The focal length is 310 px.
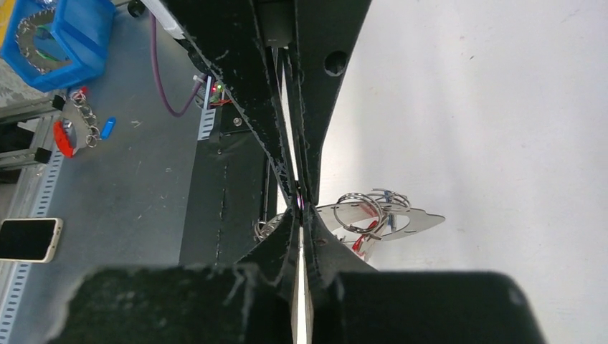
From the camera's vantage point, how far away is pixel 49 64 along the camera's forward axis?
2.140 feet

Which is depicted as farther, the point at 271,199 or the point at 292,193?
the point at 271,199

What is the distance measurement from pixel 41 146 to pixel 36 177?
0.070 meters

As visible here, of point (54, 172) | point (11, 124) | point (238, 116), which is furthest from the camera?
point (11, 124)

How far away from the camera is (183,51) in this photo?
60.4 cm

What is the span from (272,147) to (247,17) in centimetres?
5.1

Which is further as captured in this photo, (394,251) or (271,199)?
(271,199)

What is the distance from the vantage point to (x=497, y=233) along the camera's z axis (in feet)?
1.089

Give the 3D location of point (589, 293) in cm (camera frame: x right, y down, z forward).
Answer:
(27.1, 11.3, 29.2)

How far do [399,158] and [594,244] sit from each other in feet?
0.686

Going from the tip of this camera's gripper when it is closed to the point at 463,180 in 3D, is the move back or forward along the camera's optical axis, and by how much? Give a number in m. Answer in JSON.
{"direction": "forward", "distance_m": 0.211}

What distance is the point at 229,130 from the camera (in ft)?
1.628

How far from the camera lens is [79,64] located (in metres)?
0.621

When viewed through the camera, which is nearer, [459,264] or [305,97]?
[305,97]

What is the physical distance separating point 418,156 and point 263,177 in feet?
0.705

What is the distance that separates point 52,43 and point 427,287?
888 mm

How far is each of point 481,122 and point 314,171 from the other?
0.326 metres

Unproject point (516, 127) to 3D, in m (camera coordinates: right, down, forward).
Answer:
(0.248, -0.056, 0.359)

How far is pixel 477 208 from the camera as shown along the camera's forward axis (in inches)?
13.62

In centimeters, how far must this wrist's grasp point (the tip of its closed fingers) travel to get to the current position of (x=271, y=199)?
29.4

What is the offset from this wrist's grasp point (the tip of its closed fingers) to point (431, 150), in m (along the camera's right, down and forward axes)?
(0.160, -0.048, 0.234)

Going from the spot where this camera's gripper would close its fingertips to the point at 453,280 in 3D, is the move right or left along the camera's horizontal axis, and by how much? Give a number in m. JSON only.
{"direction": "right", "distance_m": 0.017}

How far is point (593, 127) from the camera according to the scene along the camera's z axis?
33.3 cm

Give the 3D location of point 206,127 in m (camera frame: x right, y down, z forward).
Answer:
(-0.166, -0.079, 0.521)

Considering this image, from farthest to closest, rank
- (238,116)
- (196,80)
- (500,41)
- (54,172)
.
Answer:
(54,172), (196,80), (238,116), (500,41)

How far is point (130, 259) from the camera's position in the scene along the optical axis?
1.603ft

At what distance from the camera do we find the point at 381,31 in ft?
1.521
